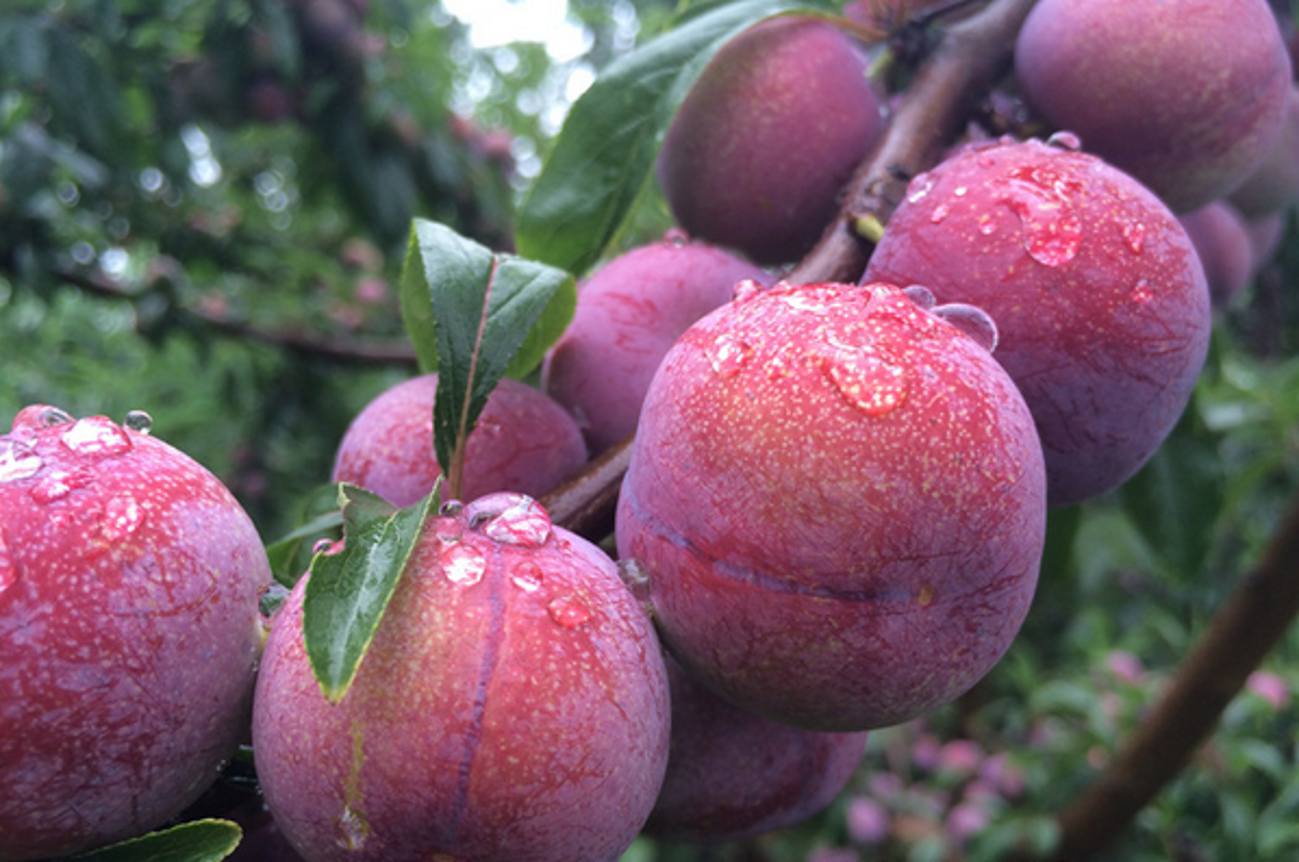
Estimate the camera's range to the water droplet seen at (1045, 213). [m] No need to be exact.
Somewhere near 0.21 meters.
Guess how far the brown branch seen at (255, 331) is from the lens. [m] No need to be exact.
Close to 0.57 meters.
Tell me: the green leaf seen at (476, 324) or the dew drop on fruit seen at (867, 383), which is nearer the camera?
Looks like the dew drop on fruit.
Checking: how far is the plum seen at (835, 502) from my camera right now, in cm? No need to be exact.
Approximately 18 centimeters.
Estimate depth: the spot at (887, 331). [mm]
I'd estimate 190 millimeters.
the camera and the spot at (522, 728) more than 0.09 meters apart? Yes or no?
Yes.
